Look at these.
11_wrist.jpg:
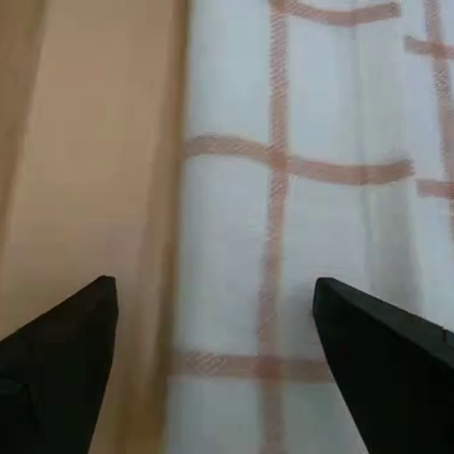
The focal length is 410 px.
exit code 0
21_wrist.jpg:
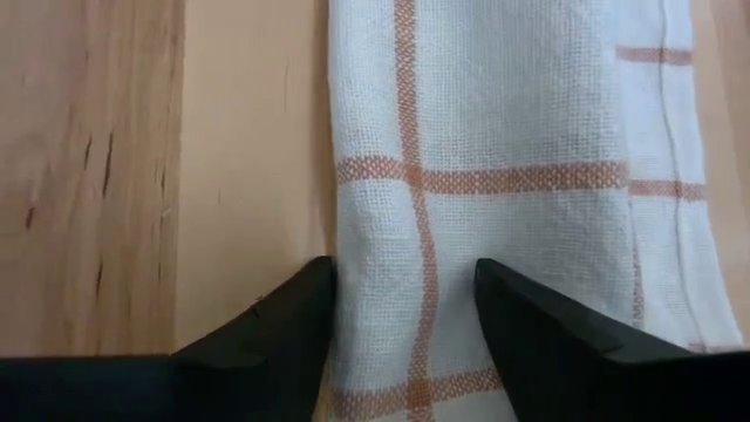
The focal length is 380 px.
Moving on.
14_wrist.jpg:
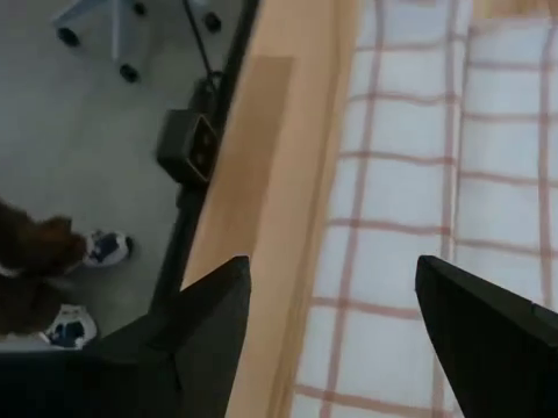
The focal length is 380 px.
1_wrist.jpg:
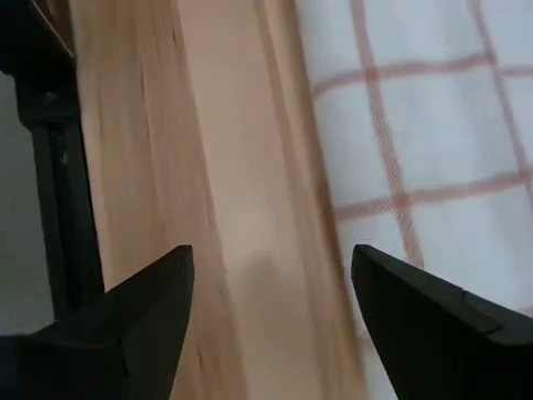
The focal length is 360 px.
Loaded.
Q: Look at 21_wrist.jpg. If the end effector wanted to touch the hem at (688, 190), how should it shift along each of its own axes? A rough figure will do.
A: Head 4 inches to the right, 1 inch up and 1 inch forward.
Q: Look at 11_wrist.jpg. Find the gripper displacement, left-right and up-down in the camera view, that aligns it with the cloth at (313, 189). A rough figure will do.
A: Slide 1 inch to the right and 1 inch up.
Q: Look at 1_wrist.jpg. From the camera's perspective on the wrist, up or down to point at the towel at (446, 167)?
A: Up.
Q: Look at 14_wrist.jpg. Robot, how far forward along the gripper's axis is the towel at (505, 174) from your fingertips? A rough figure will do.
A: The towel at (505, 174): 8 inches.
